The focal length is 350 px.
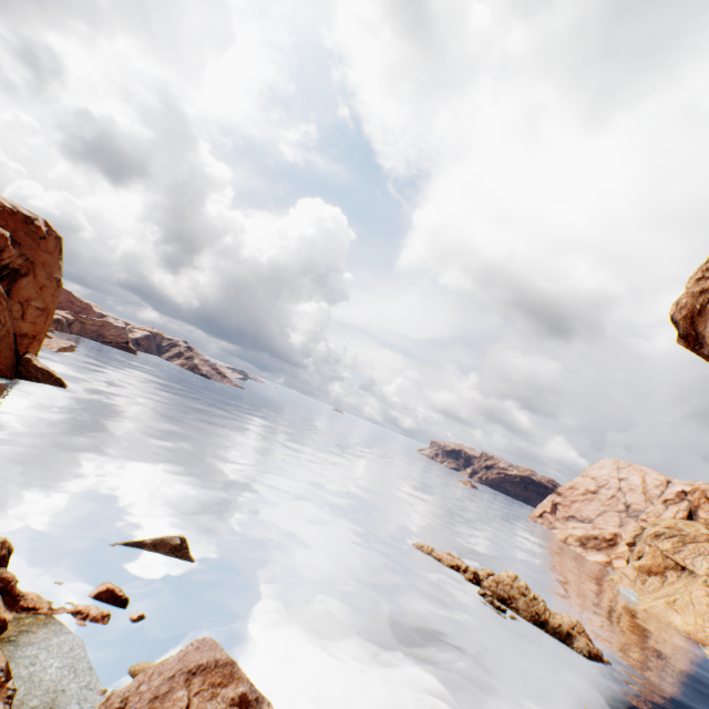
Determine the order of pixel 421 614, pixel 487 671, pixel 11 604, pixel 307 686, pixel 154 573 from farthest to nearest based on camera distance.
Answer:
pixel 421 614
pixel 487 671
pixel 154 573
pixel 307 686
pixel 11 604

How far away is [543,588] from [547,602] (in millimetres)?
4697

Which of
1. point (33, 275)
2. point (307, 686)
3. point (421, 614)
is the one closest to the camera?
point (307, 686)

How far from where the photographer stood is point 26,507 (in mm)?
18781

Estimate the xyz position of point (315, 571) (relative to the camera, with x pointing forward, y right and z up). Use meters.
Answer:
(24.45, -2.71, -14.94)

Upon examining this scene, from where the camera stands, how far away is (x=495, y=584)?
3350 cm

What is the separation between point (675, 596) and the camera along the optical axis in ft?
169

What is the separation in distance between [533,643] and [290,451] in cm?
4383

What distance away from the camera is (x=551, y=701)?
20516 millimetres

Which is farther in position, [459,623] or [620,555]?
[620,555]

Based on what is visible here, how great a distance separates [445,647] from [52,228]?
6794cm

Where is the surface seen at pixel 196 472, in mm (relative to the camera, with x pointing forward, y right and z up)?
(33875, -15085, -11274)

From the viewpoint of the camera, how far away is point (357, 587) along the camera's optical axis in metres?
24.5

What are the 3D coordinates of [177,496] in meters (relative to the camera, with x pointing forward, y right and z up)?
(27.30, -13.61, -10.96)

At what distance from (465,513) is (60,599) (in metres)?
71.3

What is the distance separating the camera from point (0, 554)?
12984mm

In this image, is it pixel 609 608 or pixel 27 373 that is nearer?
pixel 27 373

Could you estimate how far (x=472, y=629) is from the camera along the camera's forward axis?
82.6 ft

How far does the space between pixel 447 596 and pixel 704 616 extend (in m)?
47.0

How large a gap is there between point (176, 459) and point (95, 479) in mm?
10661

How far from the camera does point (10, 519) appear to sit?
57.3 ft

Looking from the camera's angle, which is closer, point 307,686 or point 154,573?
point 307,686

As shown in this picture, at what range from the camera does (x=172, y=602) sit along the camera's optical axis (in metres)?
16.4
